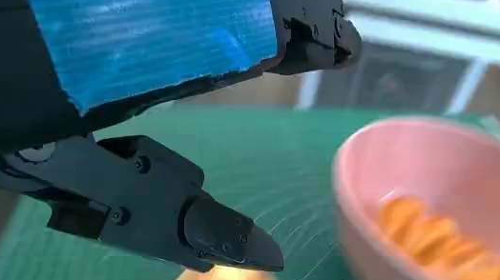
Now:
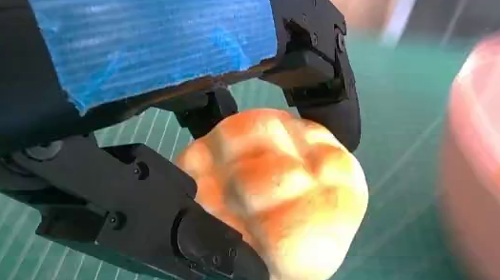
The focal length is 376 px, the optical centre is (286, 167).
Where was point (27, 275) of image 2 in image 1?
out of view
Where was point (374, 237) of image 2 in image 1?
[301, 275]
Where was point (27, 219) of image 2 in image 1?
out of view
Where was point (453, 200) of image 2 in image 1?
[346, 243]
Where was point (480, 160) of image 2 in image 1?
[354, 217]
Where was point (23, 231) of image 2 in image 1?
out of view
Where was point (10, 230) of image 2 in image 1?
out of view
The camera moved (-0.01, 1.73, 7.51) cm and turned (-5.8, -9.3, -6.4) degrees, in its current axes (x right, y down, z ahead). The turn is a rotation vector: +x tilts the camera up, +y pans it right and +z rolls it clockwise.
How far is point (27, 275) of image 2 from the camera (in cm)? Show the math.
In image 1: out of view, so can't triangulate
Depth ≈ 18.1 cm
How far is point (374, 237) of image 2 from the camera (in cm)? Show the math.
In image 1: (301, 275)
Lens distortion: small
Corrected for the turn = (301, 275) rotated by (5.8, 9.3, 6.4) degrees = (352, 241)
Shift in x = 352 - 374 = -22 px
Pixels from centre = 352 - 286 = 66 px
Depth = (focal length · move right - pixels from centre · move ahead) / shift = (376 · (-0.01) - 66 · 7.51) / (-22) = (-3.76 - 495.66) / (-22) = -499.42 / (-22) = 22.7 cm
